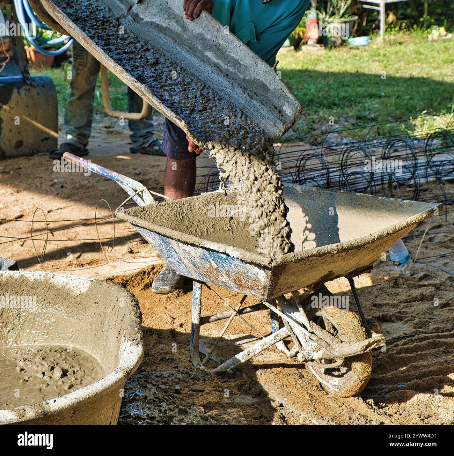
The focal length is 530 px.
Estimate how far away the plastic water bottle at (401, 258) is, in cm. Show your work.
Opposite edges: (393, 245), (409, 275)
Physical size ≈ 22.8 cm
Size in pixels = √((409 - 393)² + (275 - 245)²) = 34 px
Depth = focal length · physical size / size in pixels = 530 · 22.8 / 34 = 355.4 cm
